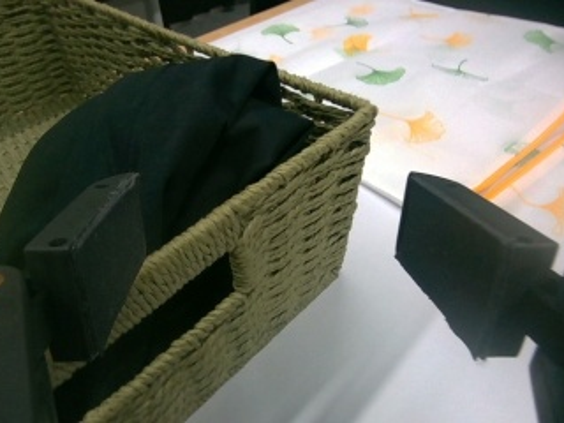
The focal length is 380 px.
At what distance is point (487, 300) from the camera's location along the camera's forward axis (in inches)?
3.14

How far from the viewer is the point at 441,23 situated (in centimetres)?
55.6

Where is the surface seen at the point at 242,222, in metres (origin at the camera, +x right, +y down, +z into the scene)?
(-0.014, 0.004, 0.137)

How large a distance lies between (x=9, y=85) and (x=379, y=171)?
1.220ft

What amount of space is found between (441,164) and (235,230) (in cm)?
23.8

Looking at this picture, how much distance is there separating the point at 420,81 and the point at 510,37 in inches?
7.62

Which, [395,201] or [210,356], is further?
[395,201]

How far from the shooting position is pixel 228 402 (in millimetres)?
193

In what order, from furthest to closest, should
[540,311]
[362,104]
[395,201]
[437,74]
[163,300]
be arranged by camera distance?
1. [437,74]
2. [395,201]
3. [362,104]
4. [163,300]
5. [540,311]

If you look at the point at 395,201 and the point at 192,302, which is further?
the point at 395,201

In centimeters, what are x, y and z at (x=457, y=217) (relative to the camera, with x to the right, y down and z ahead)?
(3.8, 0.1, 8.7)

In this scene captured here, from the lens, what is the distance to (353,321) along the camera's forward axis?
0.748 ft

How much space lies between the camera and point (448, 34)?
0.526 m

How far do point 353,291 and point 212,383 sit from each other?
10.3 cm

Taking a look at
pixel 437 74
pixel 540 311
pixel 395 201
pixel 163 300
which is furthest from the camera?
pixel 437 74

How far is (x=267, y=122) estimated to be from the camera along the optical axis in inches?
6.72

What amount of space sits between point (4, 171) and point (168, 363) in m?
0.288

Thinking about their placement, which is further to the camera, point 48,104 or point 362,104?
point 48,104

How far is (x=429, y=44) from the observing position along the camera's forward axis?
50.2 centimetres

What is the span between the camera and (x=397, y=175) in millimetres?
312

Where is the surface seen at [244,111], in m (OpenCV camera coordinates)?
(-0.017, -0.045, 0.170)

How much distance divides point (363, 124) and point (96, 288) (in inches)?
5.23

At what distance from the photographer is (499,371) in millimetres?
209
